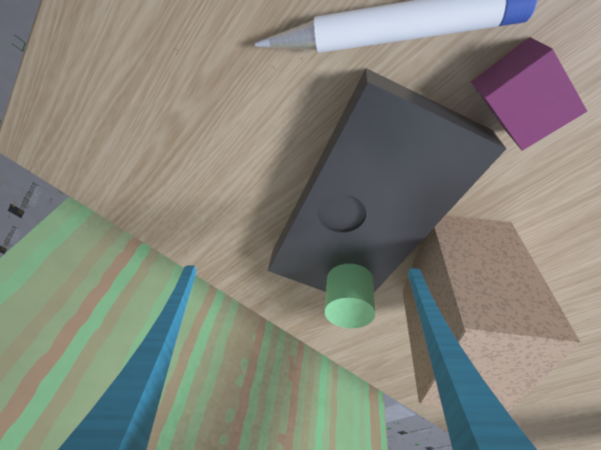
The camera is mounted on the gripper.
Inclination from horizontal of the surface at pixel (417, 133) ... 0°
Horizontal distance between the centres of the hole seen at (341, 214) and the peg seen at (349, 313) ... 2 inches
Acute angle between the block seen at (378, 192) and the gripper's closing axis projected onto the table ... 68°
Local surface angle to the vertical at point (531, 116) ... 90°
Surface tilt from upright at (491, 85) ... 1°
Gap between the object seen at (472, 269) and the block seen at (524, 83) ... 2 inches
